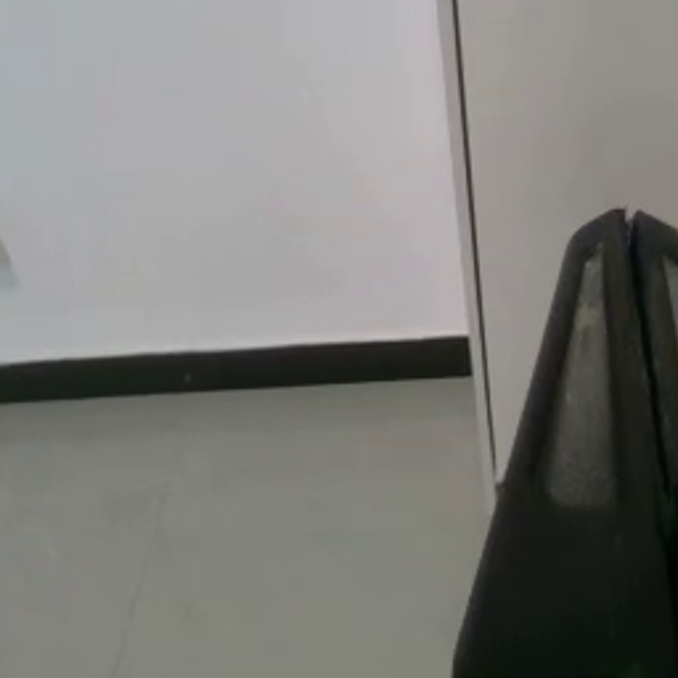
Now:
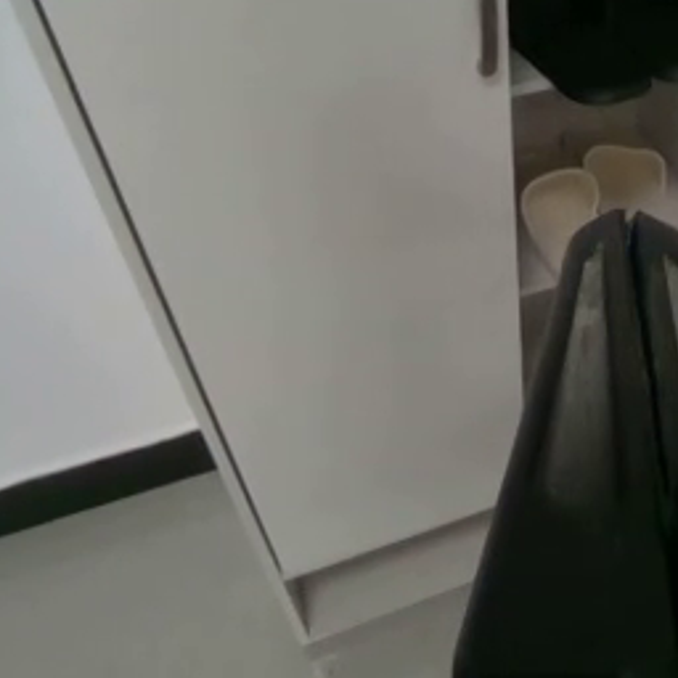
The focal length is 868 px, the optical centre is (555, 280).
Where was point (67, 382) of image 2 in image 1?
[349, 269]
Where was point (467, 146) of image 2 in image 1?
out of view
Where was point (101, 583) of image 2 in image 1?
[337, 450]
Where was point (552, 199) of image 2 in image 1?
out of view
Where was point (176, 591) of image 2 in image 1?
[396, 473]
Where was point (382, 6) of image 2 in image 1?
out of view
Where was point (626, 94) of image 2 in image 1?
out of view
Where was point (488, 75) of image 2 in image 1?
out of view
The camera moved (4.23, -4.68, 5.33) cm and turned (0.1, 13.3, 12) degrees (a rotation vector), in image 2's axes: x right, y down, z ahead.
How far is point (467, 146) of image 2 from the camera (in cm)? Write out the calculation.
Same point in image 1: out of view, so can't triangulate
Depth ~ 63.7 cm
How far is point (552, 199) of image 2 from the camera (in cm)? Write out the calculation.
Same point in image 1: out of view, so can't triangulate
Depth ~ 92.6 cm
